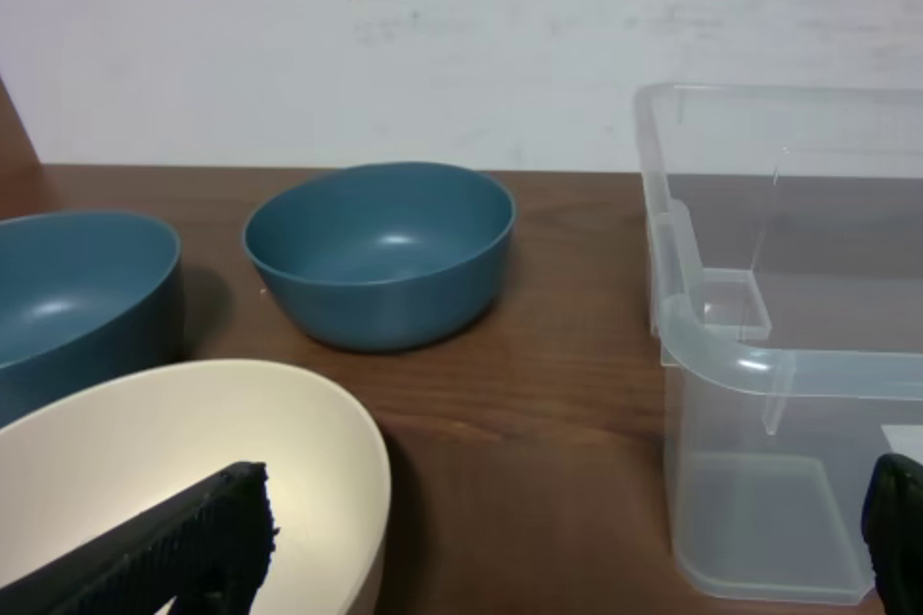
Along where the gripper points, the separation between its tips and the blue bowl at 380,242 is 35.9 centimeters.
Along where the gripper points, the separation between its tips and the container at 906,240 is 31.7 centimeters.
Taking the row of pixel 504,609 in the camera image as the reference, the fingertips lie above it.
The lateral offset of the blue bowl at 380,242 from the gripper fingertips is 13.2 centimeters left.
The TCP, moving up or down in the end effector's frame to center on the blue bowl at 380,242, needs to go 11.4 centimeters down.
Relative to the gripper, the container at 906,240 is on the right.
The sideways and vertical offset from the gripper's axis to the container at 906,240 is 23.9 centimeters right and 9.4 centimeters down.
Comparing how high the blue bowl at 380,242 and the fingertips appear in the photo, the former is higher.
